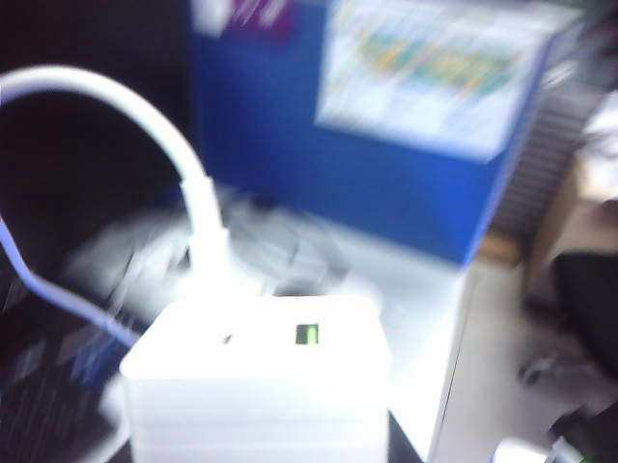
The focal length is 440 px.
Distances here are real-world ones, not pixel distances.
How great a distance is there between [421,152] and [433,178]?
50 millimetres

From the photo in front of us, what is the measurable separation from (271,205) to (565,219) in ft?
4.807

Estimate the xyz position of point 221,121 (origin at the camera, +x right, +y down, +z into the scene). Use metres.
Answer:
(-0.187, -0.218, 0.857)

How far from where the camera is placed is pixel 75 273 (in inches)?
24.63

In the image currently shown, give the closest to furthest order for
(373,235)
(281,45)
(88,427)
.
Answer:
(88,427)
(281,45)
(373,235)

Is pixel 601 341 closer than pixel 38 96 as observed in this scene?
No

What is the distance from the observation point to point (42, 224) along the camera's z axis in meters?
0.436

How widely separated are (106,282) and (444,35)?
23.05 inches

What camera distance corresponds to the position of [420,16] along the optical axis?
60.0cm

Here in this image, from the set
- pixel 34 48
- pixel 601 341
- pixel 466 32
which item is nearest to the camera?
pixel 34 48

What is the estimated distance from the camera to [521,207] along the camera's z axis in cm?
222.5

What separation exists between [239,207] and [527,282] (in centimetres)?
169.7

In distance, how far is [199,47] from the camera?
0.780 meters

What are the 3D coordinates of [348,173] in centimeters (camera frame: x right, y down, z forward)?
(5.6, -10.9, 79.7)

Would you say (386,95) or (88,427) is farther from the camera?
(386,95)

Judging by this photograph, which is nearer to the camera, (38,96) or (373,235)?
(38,96)

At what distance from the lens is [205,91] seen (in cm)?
83.2

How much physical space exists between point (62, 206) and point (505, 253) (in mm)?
2228

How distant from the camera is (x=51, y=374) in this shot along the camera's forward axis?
1.537 ft

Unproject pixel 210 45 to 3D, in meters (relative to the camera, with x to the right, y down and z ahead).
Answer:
(-0.185, -0.326, 0.767)

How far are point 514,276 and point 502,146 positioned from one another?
5.635ft

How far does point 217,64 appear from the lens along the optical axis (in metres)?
0.783

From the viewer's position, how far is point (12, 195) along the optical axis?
0.391 meters
